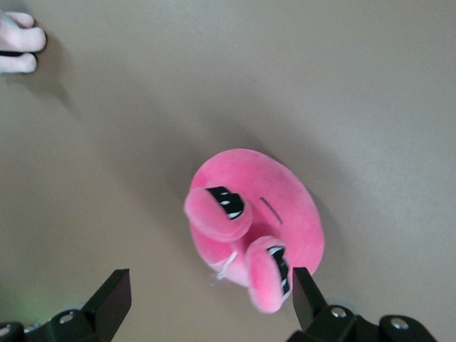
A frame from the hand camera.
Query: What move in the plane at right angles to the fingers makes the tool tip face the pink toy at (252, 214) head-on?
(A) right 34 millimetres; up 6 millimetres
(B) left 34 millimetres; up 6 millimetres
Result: A
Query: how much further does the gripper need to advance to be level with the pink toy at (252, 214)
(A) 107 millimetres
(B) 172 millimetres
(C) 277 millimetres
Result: A
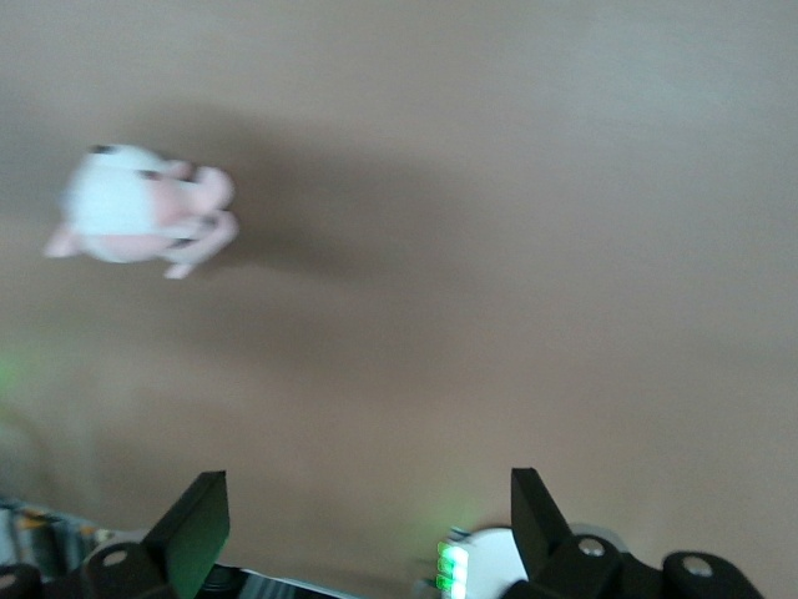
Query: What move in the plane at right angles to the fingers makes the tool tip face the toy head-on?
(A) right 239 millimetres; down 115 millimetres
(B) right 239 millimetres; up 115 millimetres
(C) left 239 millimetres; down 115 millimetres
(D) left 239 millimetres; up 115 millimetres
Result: D
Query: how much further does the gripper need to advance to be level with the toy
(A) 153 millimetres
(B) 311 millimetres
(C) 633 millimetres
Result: B
